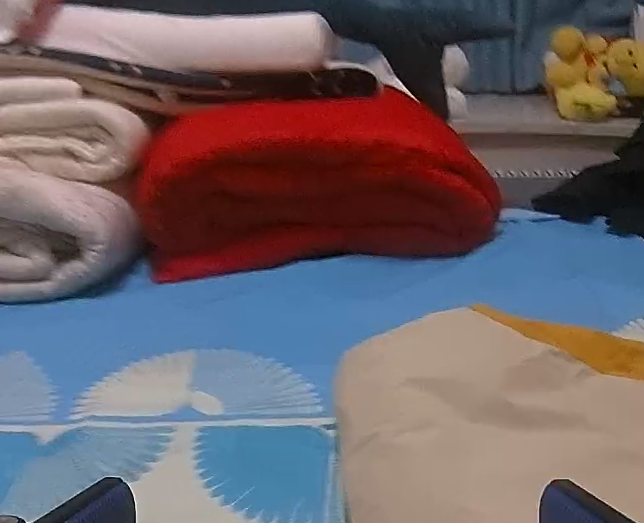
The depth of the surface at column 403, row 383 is 0.482 m.
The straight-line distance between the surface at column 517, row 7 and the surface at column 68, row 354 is 1.912 m.
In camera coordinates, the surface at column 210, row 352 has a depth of 0.761 m.
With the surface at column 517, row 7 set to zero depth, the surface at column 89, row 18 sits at -1.021 m.
